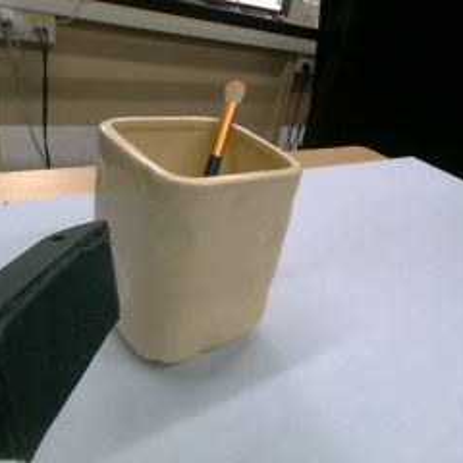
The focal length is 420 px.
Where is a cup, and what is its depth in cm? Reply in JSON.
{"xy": [199, 226], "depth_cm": 17.8}
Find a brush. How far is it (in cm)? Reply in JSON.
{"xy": [215, 159], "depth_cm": 24.1}
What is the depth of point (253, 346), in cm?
25.4
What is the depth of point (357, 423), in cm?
22.0
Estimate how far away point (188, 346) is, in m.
0.217
